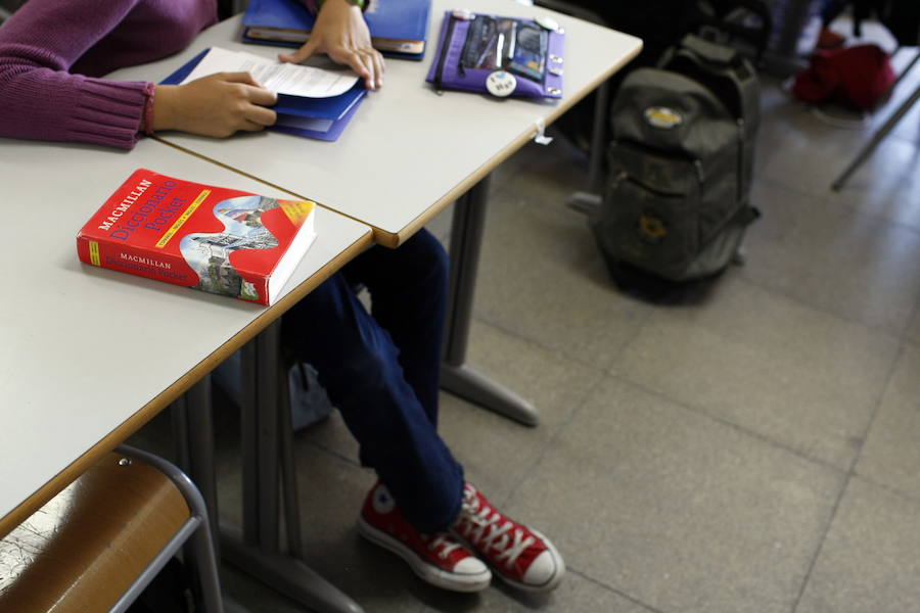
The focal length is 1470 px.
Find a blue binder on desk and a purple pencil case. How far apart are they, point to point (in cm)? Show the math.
Blue binder on desk: pixel (301, 108), depth ≈ 153.7 cm
Purple pencil case: pixel (499, 55), depth ≈ 166.6 cm
Offset in the image plane ≈ 22.5 cm
Depth offset = 166.6 - 153.7 = 12.9 cm
Total distance = √(offset in the image plane² + depth offset²) = √(22.5² + 12.9²) = 25.9 cm
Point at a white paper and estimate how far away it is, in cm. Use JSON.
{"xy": [276, 74], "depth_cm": 159.1}
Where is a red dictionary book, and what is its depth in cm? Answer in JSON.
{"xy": [199, 236], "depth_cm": 132.5}
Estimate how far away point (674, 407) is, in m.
2.078
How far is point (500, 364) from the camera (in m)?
2.132
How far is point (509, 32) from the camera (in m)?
1.722
